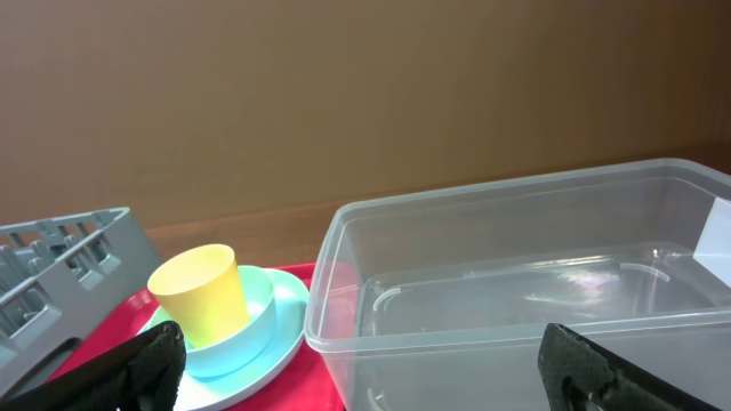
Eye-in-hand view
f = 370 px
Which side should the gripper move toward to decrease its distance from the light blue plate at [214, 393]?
left
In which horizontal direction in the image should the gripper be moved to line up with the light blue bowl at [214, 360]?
left
